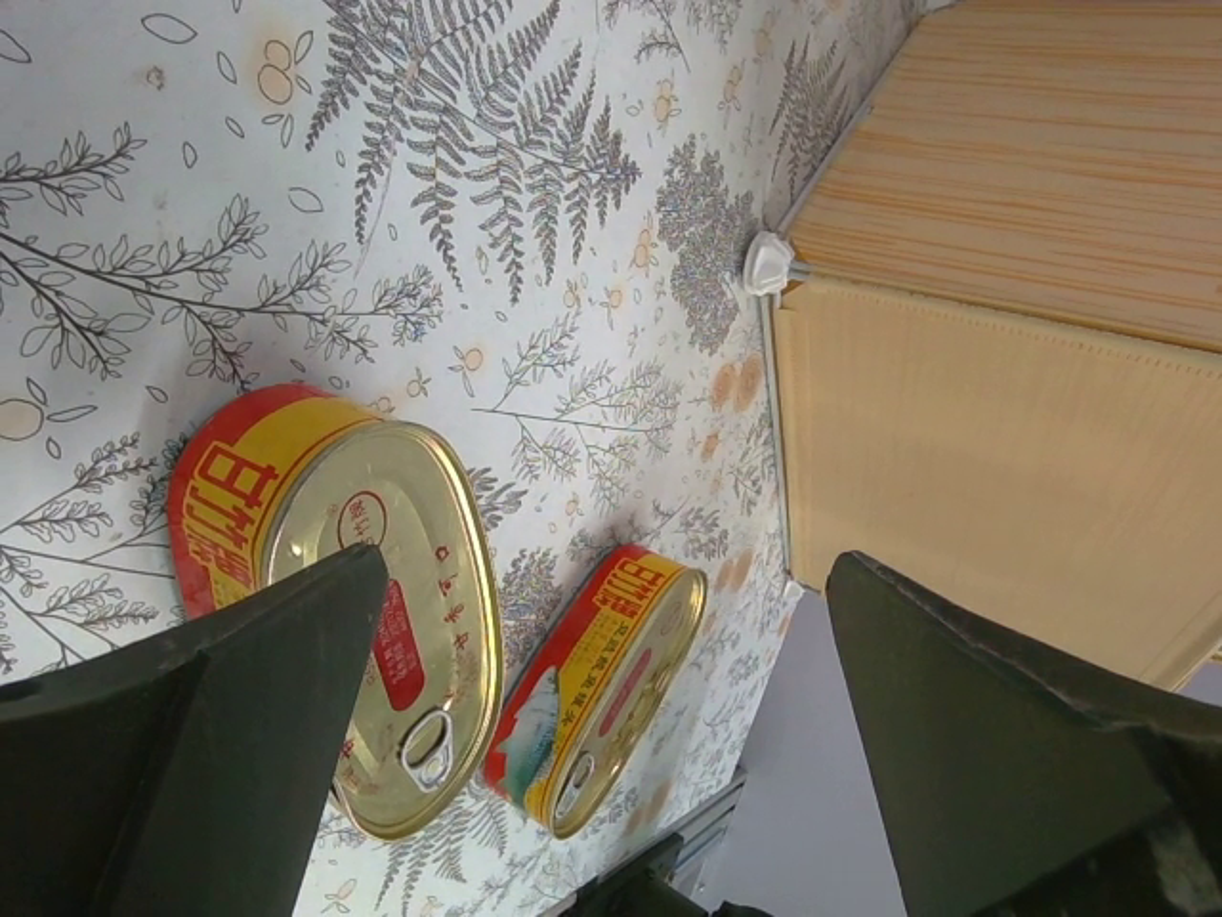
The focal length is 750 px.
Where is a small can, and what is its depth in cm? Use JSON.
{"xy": [587, 696], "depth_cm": 33.7}
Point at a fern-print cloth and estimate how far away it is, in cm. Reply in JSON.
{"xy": [461, 214], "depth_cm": 23.2}
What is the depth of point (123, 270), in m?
0.157
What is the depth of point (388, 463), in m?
0.185
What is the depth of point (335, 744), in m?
0.127
